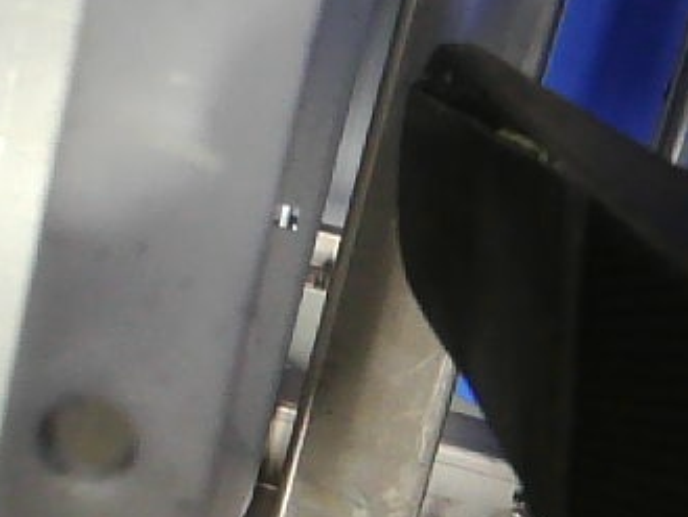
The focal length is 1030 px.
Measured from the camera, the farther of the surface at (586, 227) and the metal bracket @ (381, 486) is the metal bracket @ (381, 486).
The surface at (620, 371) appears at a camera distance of 83 mm.
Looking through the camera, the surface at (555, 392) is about 94 mm away.
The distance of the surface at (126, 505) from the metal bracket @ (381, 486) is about 192 mm.
